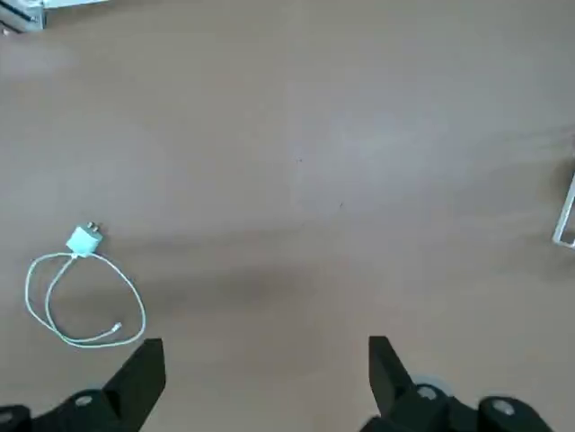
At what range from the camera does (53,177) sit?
2.064ft

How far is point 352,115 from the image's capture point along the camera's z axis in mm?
574

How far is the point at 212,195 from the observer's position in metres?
0.607

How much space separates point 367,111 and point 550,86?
11.25 inches

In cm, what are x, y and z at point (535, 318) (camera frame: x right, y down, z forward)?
(41.2, 16.8, 57.7)

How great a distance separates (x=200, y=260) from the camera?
61.9 cm

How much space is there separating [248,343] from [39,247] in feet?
1.402

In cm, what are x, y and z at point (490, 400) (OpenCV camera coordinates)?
(5.5, 4.9, 9.4)

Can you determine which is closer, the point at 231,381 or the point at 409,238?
the point at 409,238

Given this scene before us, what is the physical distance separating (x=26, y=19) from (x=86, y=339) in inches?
22.59

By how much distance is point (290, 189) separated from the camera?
0.594 meters

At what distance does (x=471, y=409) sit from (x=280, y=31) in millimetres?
600

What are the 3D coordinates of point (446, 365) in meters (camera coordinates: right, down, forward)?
(0.272, 0.256, 0.597)

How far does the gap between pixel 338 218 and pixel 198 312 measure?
303 millimetres

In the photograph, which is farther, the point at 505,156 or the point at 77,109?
the point at 77,109

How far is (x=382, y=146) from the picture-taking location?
1.884ft

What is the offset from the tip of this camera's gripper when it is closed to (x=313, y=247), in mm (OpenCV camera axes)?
(50, -4, 444)

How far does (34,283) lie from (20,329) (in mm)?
97

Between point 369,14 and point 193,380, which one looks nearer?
point 369,14

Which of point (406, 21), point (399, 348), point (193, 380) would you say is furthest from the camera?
point (193, 380)

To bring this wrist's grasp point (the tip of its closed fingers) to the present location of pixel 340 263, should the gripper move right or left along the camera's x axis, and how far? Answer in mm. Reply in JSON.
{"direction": "right", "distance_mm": 97}

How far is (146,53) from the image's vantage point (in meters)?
0.595

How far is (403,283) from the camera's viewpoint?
0.591 m

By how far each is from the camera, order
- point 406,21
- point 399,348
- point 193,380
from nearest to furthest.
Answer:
1. point 406,21
2. point 399,348
3. point 193,380

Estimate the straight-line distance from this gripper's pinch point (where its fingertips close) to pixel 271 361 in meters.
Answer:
0.511

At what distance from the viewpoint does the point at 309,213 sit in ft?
1.951

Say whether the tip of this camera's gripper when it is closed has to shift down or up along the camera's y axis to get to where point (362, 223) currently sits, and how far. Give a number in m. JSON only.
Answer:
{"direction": "up", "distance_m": 0.044}
